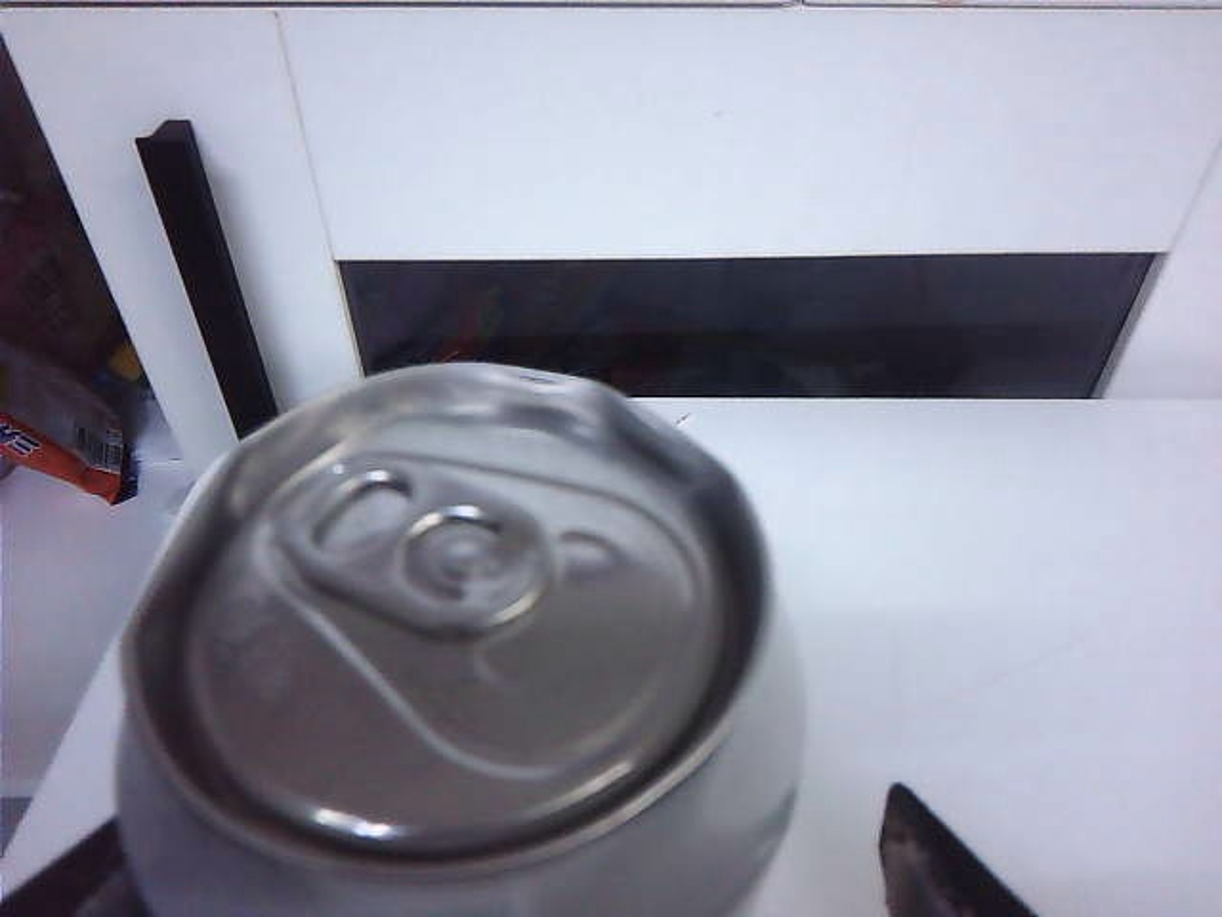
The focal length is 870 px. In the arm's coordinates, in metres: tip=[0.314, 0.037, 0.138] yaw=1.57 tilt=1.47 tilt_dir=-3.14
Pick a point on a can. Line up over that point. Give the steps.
Can: pixel (461, 633)
Spot straight below the gripper: below the image
Gap right in the image ≈ -0.034 m
Gap up in the image ≈ 0.086 m
Image right, in the arm's axes = (cos(yaw), sin(yaw)) = (cos(1.57), sin(1.57)) = (0.001, 1.000)
Image up, in the arm's axes = (-sin(yaw), cos(yaw)) = (-1.000, 0.001)
Move = gap right × image right + gap up × image up = -0.034 × (0.001, 1.000) + 0.086 × (-1.000, 0.001) = (-0.086, -0.034) m
Target = tip + move = (0.314, 0.037) + (-0.086, -0.034) = (0.228, 0.003) m
Length of the move = √((-0.086)² + (-0.034)²) = 0.092 m
Lined up before moving (within 0.02 m)? 0.092 ≥ 0.02, so no
